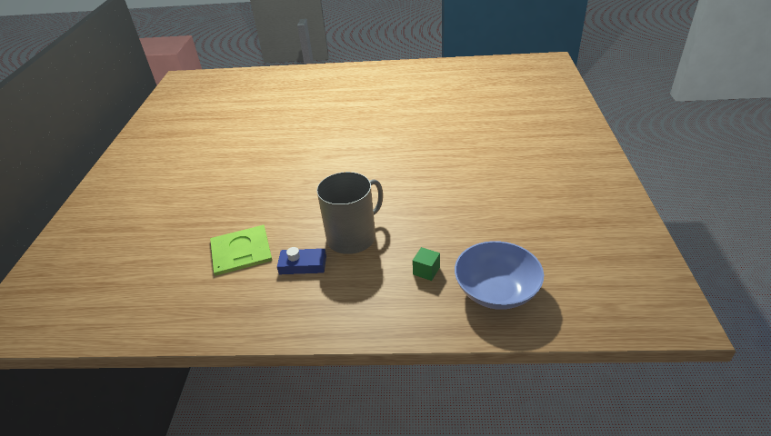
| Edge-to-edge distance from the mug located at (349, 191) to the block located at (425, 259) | 10.6 cm |
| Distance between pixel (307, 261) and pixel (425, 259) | 21.6 cm |
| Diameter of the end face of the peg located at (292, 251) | 2.2 cm |
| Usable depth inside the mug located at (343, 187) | 11.3 cm |
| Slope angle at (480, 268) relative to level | 40 degrees |
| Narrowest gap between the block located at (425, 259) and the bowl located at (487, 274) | 3.8 cm |
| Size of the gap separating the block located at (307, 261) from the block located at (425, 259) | 16.2 cm |
